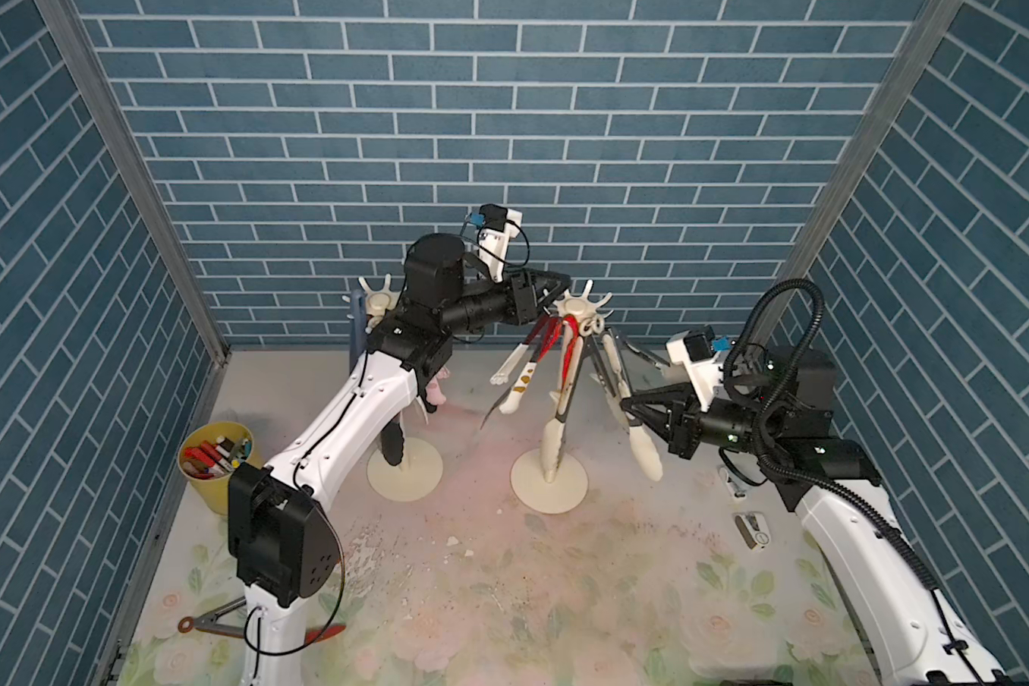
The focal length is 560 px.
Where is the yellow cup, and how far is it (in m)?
(209, 432), 0.910 m
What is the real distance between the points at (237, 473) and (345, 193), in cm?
63.7
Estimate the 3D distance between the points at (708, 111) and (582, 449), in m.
0.60
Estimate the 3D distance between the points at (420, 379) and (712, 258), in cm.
76.0
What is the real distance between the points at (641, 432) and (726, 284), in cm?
57.6
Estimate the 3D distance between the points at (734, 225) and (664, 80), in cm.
31.8
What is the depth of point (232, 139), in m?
0.92
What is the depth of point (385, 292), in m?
0.74
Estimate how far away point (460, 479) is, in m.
1.02
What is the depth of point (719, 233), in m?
1.05
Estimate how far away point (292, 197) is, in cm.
99.4
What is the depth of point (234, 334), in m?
1.24
